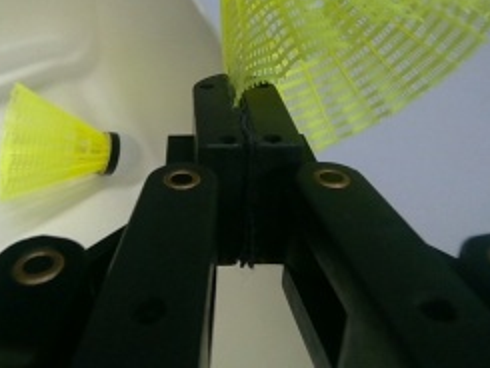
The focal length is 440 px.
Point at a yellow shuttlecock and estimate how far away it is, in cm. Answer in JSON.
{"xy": [55, 151], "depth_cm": 23.7}
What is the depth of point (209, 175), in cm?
8.1
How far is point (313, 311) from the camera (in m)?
0.074
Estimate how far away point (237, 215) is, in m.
0.089
